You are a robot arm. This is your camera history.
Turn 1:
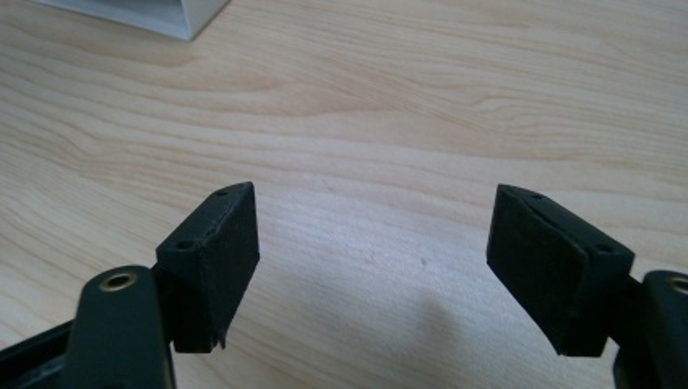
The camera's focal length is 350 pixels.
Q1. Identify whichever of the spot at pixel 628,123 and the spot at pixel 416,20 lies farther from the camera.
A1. spot at pixel 416,20

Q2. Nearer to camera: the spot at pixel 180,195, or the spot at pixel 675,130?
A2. spot at pixel 180,195

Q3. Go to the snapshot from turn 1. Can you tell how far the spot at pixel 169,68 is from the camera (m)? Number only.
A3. 0.183

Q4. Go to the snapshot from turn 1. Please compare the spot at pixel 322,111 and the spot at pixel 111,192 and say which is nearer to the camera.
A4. spot at pixel 111,192

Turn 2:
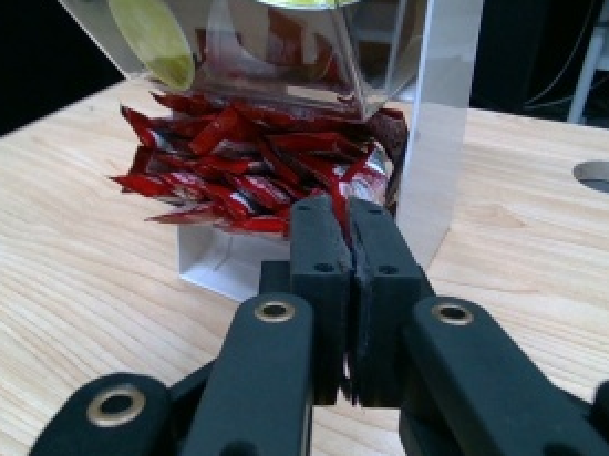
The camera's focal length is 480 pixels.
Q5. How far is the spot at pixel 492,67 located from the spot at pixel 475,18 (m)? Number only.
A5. 1.464

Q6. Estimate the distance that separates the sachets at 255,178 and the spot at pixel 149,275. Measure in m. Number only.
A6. 0.142

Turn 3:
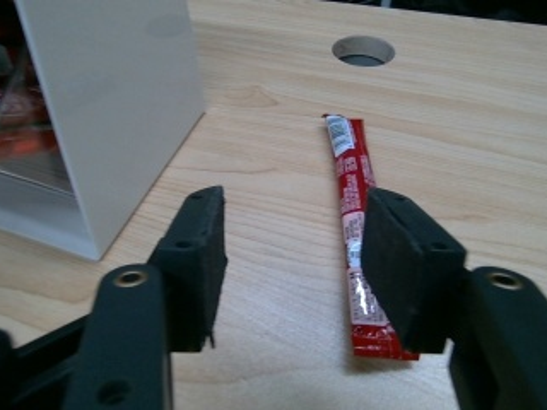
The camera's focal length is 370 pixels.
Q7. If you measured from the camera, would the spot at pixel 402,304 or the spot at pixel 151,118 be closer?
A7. spot at pixel 402,304

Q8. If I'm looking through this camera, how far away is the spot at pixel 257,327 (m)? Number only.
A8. 0.158

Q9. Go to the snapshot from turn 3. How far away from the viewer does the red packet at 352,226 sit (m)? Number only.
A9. 0.178

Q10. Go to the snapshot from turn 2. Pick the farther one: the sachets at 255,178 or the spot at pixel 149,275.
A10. spot at pixel 149,275

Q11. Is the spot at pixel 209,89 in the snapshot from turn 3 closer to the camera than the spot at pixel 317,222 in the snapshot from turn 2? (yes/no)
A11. No

